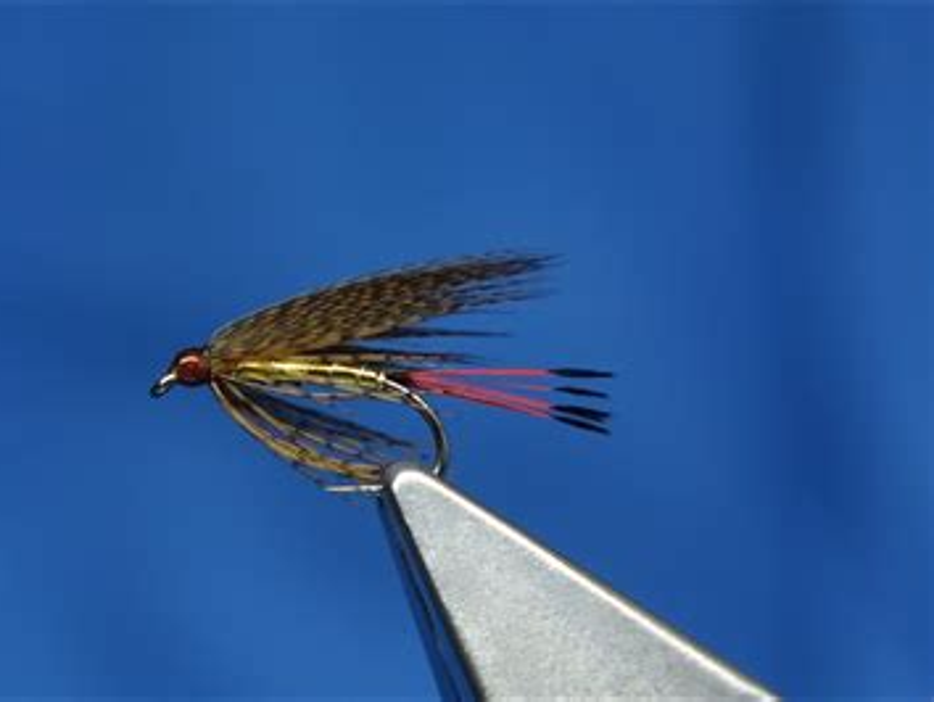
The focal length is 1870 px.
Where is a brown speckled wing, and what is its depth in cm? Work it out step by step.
Position in the image: (378, 307)
Edges: (209, 347), (550, 262)
Size in the image = √((550 − 209)² + (347 − 262)²) = 351 px
True size ≈ 1.6 cm
Depth = focal length × true size ÷ size in the image = 1870 × 1.6 ÷ 351 = 8.5 cm
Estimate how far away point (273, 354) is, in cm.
8.7
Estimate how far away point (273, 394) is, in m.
0.088
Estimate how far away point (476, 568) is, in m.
0.067
